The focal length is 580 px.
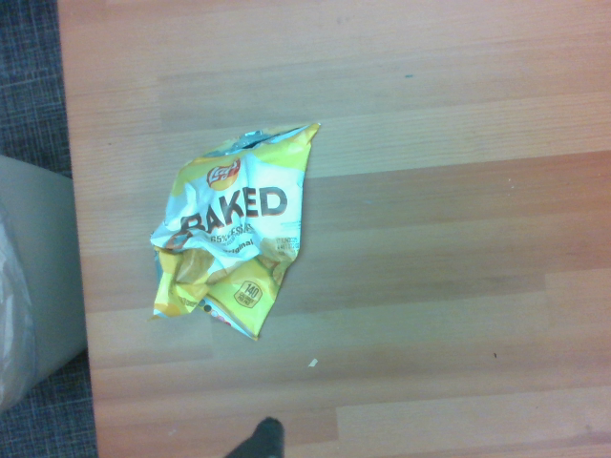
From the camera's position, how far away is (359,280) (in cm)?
42.3

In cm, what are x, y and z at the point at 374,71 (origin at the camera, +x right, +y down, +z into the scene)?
(5.0, -11.1, 42.4)

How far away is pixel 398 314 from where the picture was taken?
1.385 ft

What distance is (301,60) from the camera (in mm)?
425

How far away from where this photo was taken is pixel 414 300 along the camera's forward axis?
0.422m

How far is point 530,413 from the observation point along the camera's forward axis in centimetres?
42.1

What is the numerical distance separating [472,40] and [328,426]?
29.9cm

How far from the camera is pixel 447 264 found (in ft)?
1.385

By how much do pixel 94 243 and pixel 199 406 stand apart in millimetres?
143

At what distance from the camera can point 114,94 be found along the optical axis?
1.405 ft

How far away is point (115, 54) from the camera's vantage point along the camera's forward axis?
42.8 cm

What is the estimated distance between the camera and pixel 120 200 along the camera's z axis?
429 mm

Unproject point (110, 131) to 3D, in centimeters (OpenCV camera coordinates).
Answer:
(-14.4, -6.8, 42.8)

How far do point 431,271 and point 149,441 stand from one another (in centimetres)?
24.0

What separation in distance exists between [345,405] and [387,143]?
194mm

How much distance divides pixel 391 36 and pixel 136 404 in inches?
12.85

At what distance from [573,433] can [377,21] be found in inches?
13.01

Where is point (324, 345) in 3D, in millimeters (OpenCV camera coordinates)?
(13, 89, 423)
